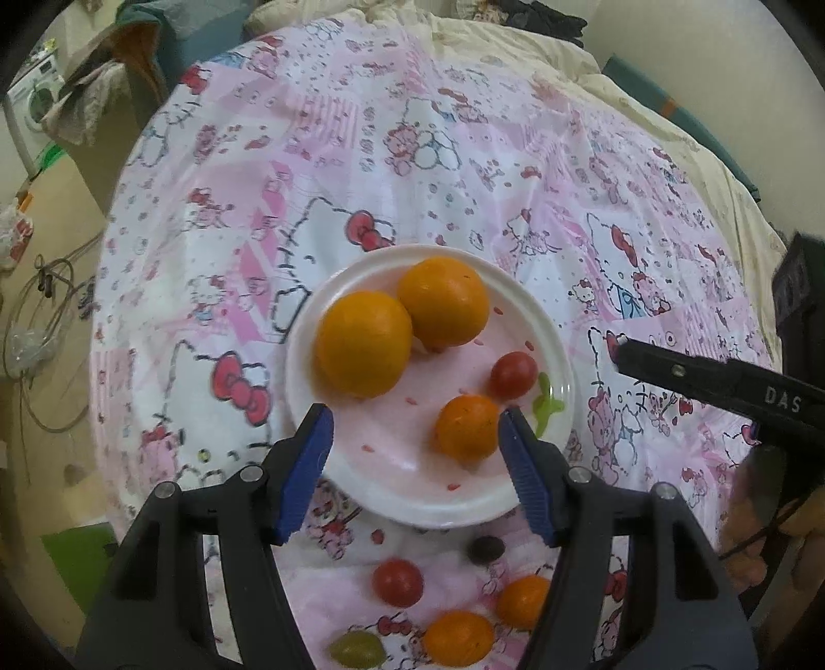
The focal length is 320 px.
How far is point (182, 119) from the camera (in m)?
0.202
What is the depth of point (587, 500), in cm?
6.1
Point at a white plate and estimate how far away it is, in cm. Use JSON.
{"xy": [356, 466], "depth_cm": 17.0}
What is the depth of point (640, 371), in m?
0.129
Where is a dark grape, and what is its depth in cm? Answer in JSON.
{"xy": [486, 549], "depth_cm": 16.4}
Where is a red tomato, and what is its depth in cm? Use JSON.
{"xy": [512, 374], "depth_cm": 20.7}
